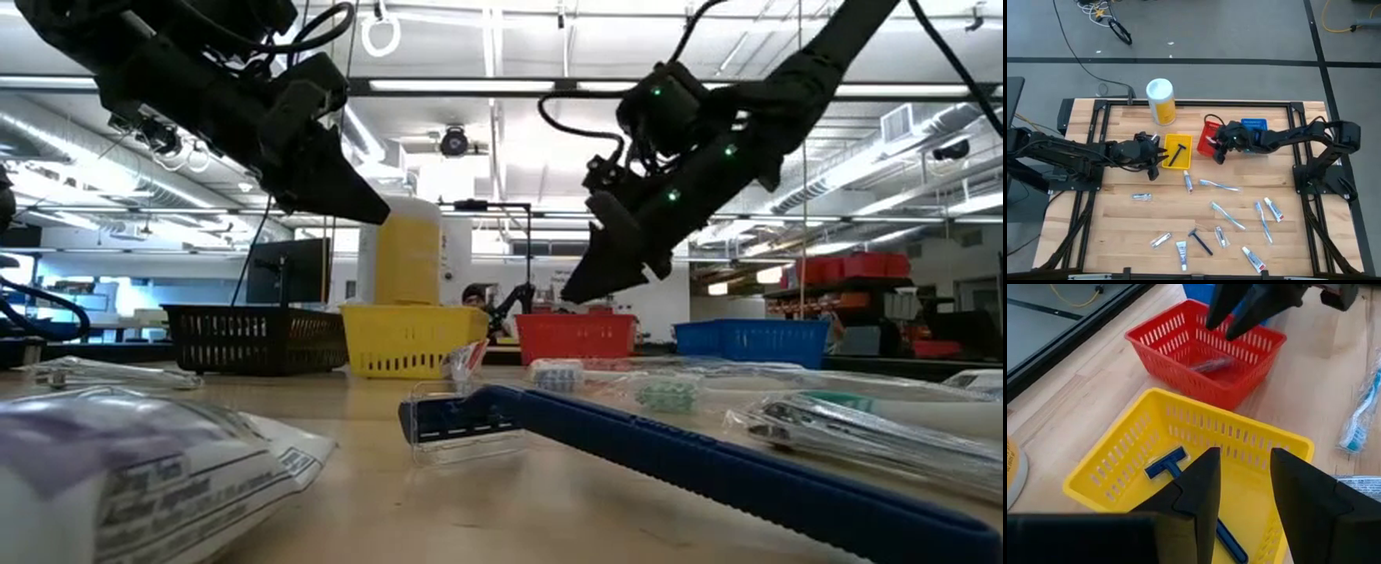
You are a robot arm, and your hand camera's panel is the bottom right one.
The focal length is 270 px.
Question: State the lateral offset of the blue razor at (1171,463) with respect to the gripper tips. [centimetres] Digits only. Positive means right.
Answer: -5.6

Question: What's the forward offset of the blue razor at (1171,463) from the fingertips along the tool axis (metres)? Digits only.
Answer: 0.119

